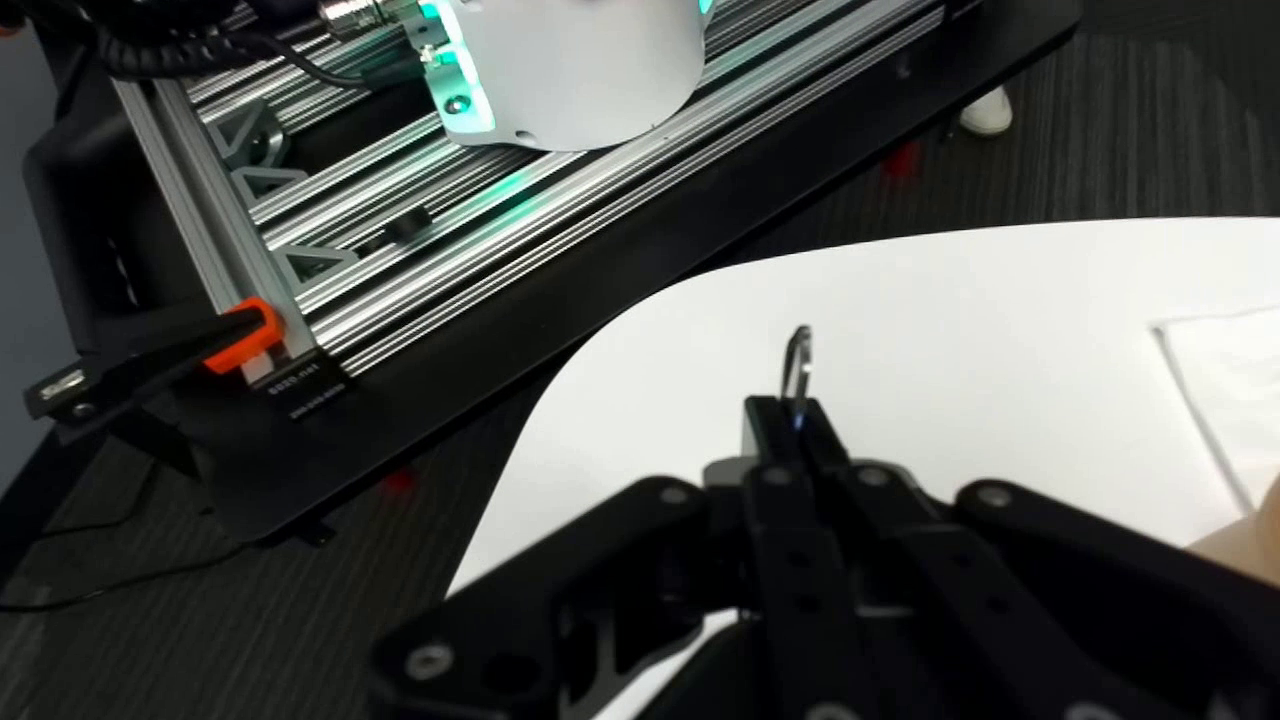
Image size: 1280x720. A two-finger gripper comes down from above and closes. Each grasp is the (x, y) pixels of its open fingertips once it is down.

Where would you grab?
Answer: [[366, 238], [464, 241]]

